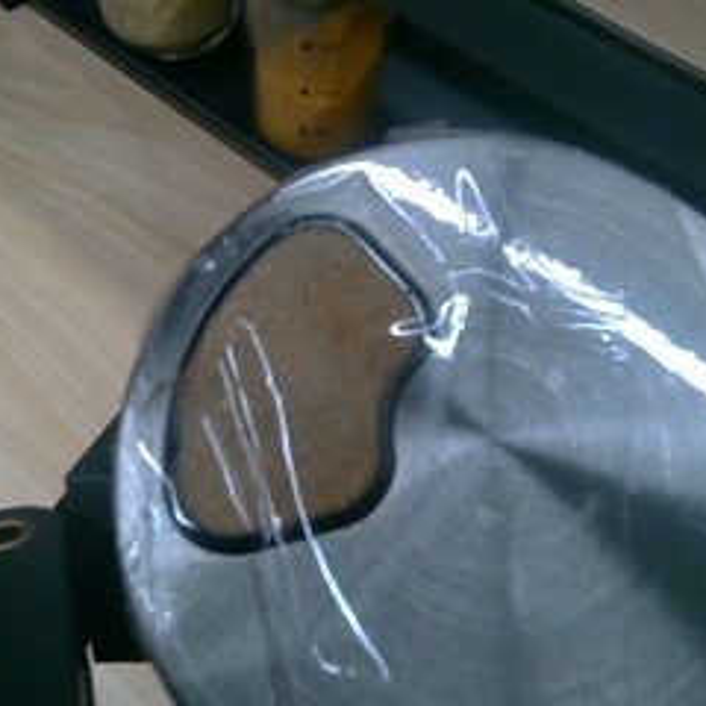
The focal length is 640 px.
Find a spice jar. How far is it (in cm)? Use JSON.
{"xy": [180, 30], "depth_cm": 29.2}
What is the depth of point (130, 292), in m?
0.269
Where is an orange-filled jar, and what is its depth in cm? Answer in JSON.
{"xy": [319, 36], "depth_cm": 23.2}
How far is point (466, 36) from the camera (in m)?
0.339
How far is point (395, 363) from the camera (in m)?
0.071
